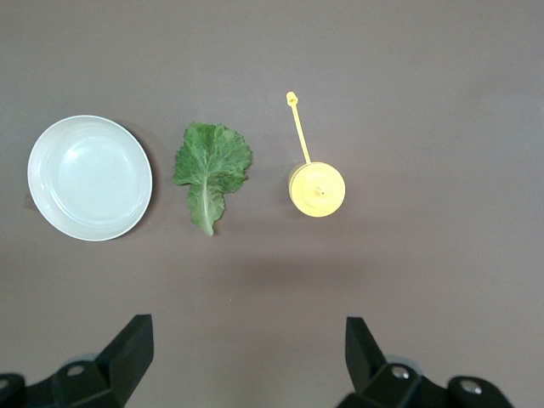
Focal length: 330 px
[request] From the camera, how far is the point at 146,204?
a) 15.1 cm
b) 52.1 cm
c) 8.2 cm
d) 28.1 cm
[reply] b
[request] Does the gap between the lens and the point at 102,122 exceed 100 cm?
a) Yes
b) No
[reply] b
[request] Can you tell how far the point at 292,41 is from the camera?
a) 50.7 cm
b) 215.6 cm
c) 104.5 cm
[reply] a
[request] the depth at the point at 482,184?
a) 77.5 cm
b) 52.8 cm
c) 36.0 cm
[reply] b
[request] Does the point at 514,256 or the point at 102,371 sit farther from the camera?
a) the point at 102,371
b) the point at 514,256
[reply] b
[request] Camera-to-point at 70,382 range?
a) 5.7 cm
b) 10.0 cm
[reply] b
